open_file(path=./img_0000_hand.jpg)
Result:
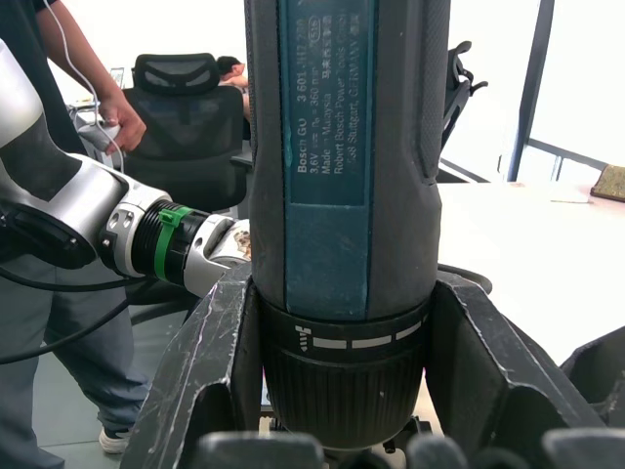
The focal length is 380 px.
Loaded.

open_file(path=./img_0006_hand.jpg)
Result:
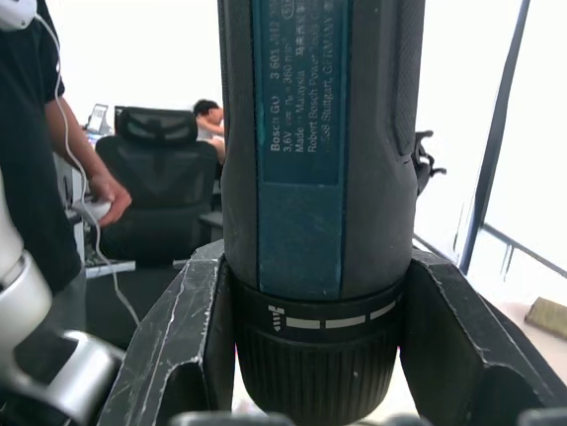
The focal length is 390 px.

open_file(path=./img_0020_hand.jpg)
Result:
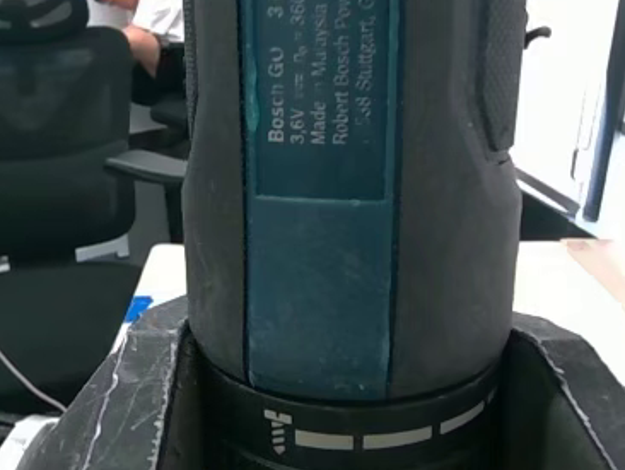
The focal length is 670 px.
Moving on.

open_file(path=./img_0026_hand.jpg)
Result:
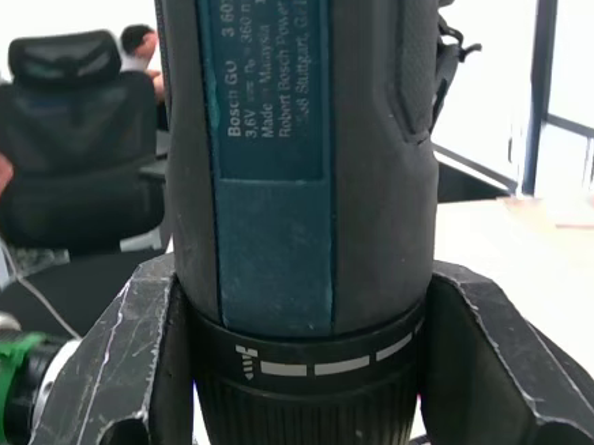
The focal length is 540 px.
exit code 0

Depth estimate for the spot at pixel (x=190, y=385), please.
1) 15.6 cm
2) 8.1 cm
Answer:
2
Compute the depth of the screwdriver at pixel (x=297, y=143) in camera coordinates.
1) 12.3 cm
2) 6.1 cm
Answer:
2
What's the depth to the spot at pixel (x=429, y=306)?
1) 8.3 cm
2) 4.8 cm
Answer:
1
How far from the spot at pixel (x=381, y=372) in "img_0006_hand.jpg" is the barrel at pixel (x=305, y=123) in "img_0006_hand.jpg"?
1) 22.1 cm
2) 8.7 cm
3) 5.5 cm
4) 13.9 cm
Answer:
3
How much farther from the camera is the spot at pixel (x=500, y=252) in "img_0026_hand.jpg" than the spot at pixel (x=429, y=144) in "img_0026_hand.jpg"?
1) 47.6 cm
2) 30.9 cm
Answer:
1
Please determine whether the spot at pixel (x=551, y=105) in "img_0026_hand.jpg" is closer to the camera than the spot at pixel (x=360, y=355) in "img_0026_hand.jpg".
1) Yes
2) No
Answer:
2
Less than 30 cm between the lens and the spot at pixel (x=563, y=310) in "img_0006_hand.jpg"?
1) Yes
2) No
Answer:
2
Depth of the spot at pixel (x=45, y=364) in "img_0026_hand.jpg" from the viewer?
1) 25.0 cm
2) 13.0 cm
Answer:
1
